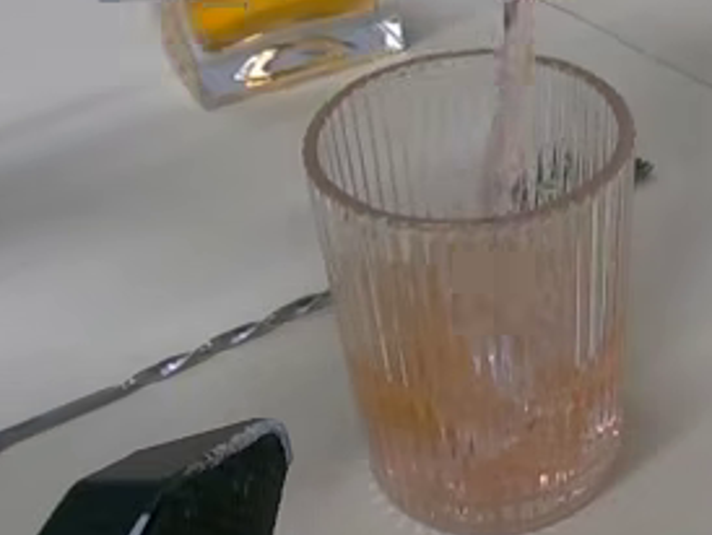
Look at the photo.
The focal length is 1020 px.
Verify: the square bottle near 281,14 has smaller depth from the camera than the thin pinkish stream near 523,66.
No.

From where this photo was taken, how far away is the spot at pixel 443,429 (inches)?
About 8.9 inches.

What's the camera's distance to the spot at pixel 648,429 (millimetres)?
The camera is 260 millimetres from the spot at pixel 648,429.

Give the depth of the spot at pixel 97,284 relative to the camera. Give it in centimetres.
Its depth is about 33.8 centimetres.

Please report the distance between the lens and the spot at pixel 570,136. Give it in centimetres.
It's about 23.1 centimetres away.

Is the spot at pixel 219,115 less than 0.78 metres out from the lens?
Yes.

